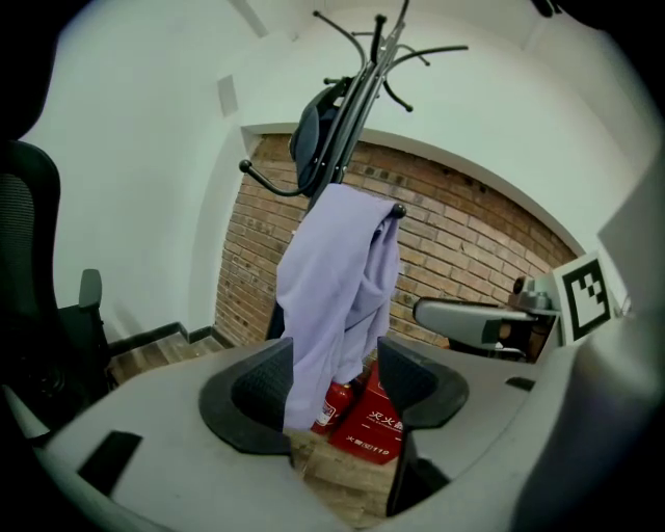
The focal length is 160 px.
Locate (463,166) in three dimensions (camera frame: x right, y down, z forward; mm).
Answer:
(492, -369, 435)

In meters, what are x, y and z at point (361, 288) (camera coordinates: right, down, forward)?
(0.038, 0.034, 0.215)

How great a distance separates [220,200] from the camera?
29.03 inches

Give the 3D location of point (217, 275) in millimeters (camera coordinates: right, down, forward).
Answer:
(-756, 78, 883)

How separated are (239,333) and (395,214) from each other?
110.4cm

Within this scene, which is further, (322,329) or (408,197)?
(408,197)

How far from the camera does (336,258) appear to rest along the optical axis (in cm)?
17.6

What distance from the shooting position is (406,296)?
0.608 meters

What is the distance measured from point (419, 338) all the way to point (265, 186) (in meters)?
0.758

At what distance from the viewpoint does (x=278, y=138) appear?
2.362 feet

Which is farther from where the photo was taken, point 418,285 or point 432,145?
point 418,285

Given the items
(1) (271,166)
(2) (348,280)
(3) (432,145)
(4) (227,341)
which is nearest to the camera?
(2) (348,280)

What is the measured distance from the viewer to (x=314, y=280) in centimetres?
17.4

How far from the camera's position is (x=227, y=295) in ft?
2.891

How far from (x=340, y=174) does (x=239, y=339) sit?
1.115m

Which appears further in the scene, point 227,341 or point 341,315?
point 227,341

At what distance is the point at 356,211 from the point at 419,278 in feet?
1.743

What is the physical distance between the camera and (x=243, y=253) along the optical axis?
2.673 ft

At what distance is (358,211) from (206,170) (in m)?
0.900

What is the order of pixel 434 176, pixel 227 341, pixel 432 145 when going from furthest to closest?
1. pixel 227 341
2. pixel 434 176
3. pixel 432 145

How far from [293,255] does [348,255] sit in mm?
66

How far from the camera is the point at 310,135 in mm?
209

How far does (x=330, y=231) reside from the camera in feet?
0.597
